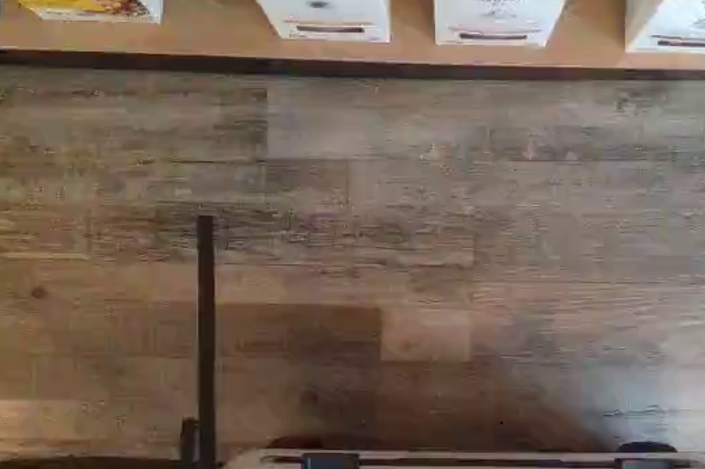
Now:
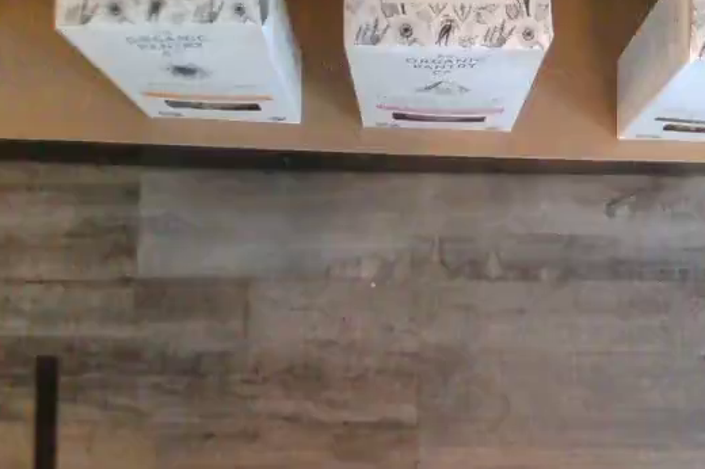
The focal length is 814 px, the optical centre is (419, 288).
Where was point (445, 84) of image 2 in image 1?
[499, 12]
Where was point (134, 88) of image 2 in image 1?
[277, 17]
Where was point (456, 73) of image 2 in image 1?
[507, 4]
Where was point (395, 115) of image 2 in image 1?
[461, 35]
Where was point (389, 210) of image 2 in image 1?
[453, 108]
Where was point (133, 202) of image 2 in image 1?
[262, 102]
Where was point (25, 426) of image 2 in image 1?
[191, 265]
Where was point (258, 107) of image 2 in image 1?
[362, 30]
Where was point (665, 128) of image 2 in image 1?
[659, 43]
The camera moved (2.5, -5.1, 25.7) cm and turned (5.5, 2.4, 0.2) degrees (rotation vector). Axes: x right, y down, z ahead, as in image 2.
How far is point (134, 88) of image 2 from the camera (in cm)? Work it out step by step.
Same point in image 1: (277, 17)
Lens distortion: small
Corrected for the turn = (277, 17) rotated by (-5.5, -2.4, -0.2) degrees = (245, 100)
Parallax in x = 245 - 134 = 111 px
Pixels from centre = 245 - 419 = -174 px
Depth = (focal length · move right - pixels from centre · move ahead) / parallax = (814 · 2.5 - (-174) · 25.7) / 111 = (2035 - (-4471.8)) / 111 = 6506.8 / 111 = 58.6 cm
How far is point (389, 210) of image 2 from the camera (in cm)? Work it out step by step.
Same point in image 1: (453, 108)
Lens distortion: small
Corrected for the turn = (453, 108) rotated by (-5.5, -2.4, -0.2) degrees = (418, 189)
Parallax in x = 418 - 389 = 29 px
Pixels from centre = 418 - 419 = -1 px
Depth = (focal length · move right - pixels from centre · move ahead) / parallax = (814 · 2.5 - (-1) · 25.7) / 29 = (2035 - (-25.7)) / 29 = 2060.7 / 29 = 71.1 cm
